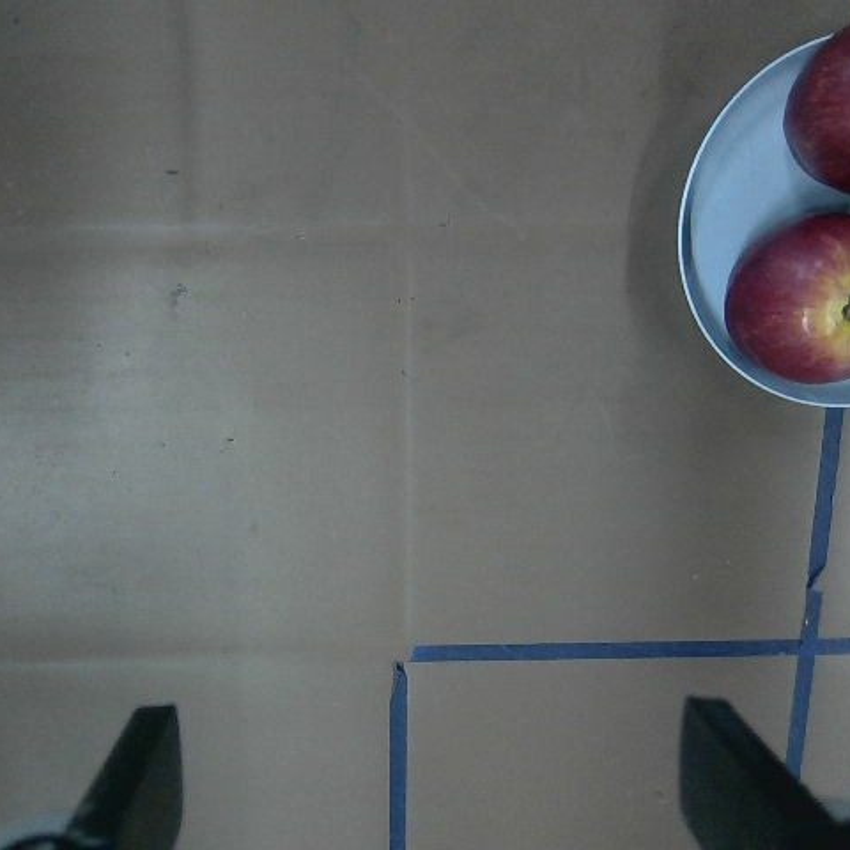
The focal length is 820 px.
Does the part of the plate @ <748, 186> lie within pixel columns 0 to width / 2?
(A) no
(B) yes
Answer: A
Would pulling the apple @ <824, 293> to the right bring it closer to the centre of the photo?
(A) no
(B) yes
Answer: A
